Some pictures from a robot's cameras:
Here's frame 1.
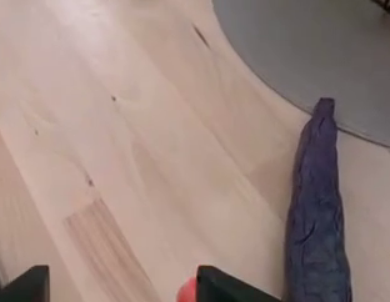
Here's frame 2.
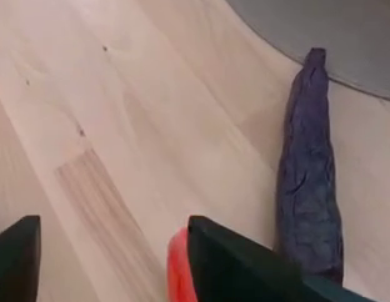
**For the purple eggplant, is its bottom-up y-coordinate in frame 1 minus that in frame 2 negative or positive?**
negative

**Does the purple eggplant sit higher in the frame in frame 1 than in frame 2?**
no

